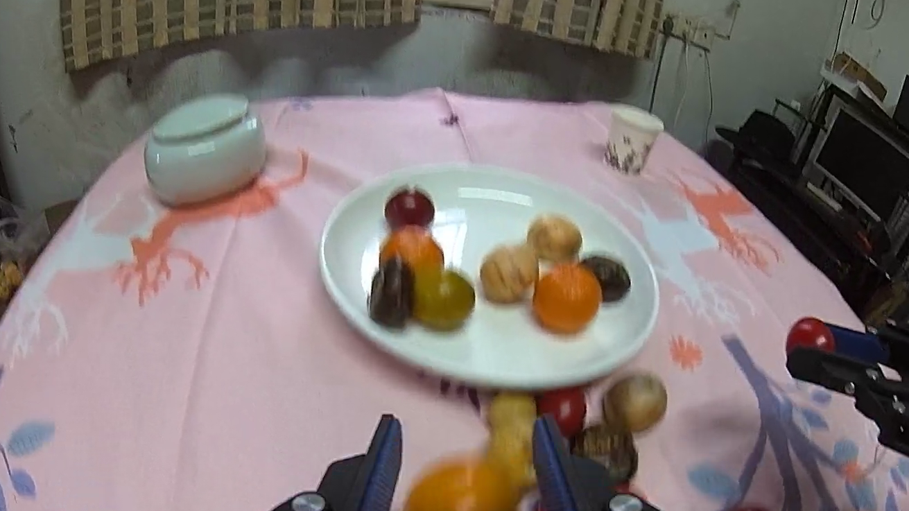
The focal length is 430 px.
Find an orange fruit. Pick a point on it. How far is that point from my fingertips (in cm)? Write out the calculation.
Where the fingertips would meet: at (464, 427), depth: about 13.1 cm
Orange fruit: at (567, 297), depth: about 27.2 cm
Forward = object depth - fingertip depth = 27.2 - 13.1 = 14.1 cm
Right of the fingertips: about 6.7 cm
Down from the fingertips: about -4.7 cm
Total distance = sqrt(forward^2 + right^2 + down^2) = sqrt(14.1^2 + 6.7^2 + (-4.7)^2) = 16.3 cm
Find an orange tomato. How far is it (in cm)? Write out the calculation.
Pixel: (409, 243)
Opposite edges: (384, 243), (441, 251)
Span in pixels = sqrt((441 - 384)^2 + (251 - 243)^2) = 58 px
True span: about 4.0 cm
Depth = focal length * true span / span in pixels = 430 * 4.0 / 58 = 29.7 cm
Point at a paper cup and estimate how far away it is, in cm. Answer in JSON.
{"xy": [632, 134], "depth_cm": 46.0}
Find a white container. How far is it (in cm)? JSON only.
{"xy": [205, 149], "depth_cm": 32.5}
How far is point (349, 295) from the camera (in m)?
0.271
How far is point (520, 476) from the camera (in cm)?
19.8
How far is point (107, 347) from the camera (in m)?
0.222
